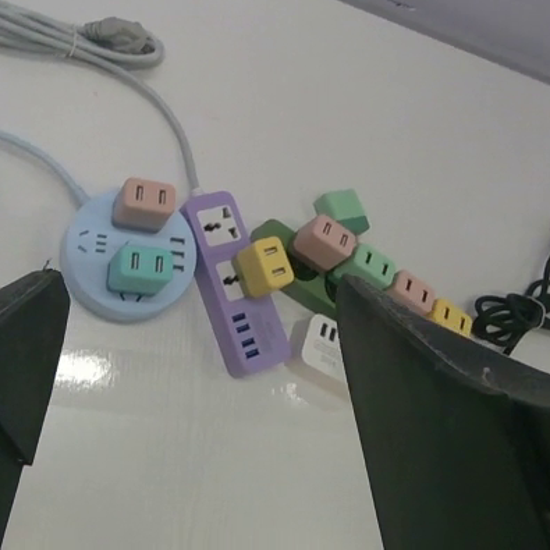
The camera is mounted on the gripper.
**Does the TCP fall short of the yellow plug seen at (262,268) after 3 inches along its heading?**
yes

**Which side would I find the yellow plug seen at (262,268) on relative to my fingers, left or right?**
It's right for the yellow plug seen at (262,268).

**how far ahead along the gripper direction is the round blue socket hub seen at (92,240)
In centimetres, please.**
Something like 18.1 centimetres.

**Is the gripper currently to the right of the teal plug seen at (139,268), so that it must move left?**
yes

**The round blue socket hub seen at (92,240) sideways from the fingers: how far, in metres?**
That's 0.096 metres to the left.

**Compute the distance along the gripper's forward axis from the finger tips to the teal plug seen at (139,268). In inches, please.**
5.6 inches.

